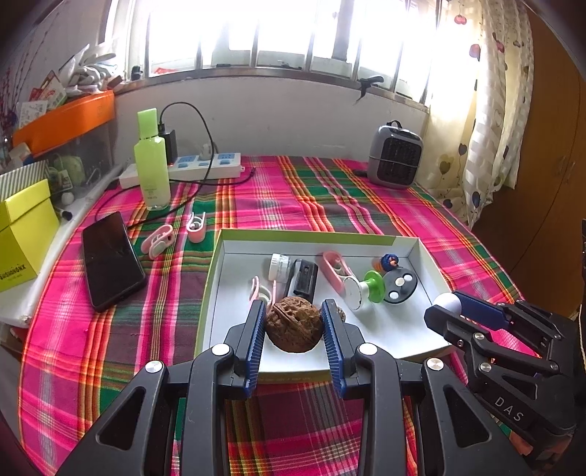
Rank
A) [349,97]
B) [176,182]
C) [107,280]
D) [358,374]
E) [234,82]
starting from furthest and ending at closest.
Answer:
1. [349,97]
2. [234,82]
3. [176,182]
4. [107,280]
5. [358,374]

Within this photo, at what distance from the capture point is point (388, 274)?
0.765ft

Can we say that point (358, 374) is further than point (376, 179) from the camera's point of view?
No

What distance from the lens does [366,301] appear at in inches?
8.68

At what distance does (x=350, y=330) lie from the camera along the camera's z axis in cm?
8.9

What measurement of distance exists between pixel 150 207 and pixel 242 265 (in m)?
0.194

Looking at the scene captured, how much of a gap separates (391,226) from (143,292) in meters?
0.352

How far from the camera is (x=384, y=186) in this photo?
18.01 inches

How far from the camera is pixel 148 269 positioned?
0.217m

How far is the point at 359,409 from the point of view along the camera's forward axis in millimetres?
140

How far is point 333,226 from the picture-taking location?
0.314 m

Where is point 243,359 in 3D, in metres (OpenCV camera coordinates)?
(-0.017, 0.038, 0.071)

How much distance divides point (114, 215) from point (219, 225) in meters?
0.173

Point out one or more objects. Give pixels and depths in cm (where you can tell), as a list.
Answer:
- yellow box (22, 231)
- brown walnut (294, 324): 10.3 cm
- green bottle (152, 161): 25.5 cm
- white tray (421, 330)
- black phone (110, 260): 20.3 cm
- grey heater (396, 156): 40.1 cm

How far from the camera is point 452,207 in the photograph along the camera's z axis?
0.627 metres

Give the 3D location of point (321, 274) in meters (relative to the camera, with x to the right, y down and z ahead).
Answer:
(0.031, 0.028, 0.242)

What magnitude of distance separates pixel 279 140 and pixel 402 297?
51.2cm
